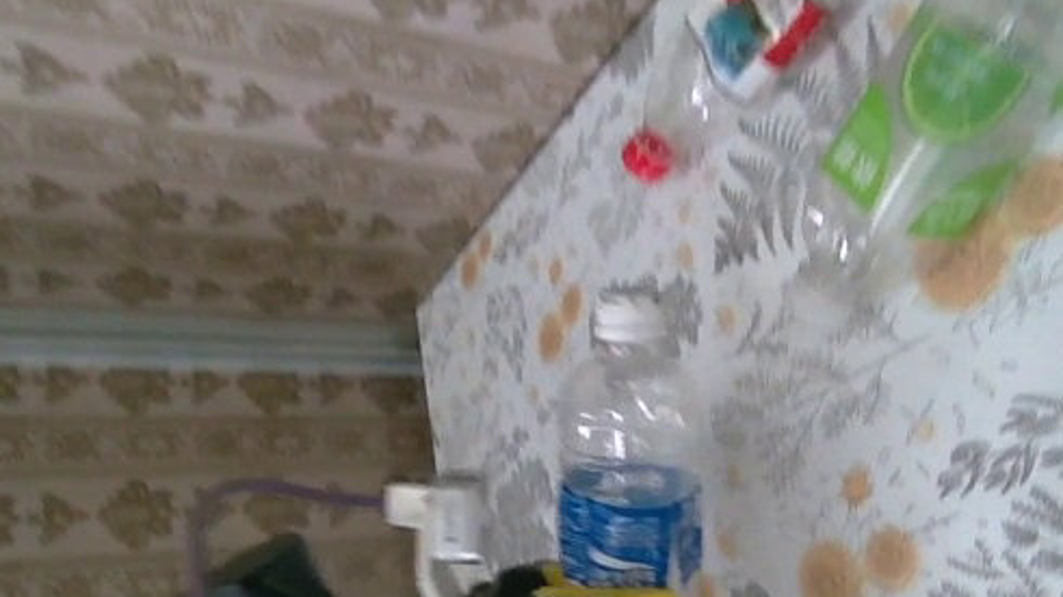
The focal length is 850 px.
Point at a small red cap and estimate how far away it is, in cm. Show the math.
Pixel: (646, 156)
Endpoints: (630, 138), (666, 175)
Size in pixels = sqrt((666 - 630)^2 + (175 - 138)^2) = 52 px
Actual size ≈ 3.2 cm
Depth = focal length * actual size / size in pixels = 850 * 3.2 / 52 = 52.3 cm
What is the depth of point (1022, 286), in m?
0.344
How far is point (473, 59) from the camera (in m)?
0.603
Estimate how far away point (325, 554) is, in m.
0.891
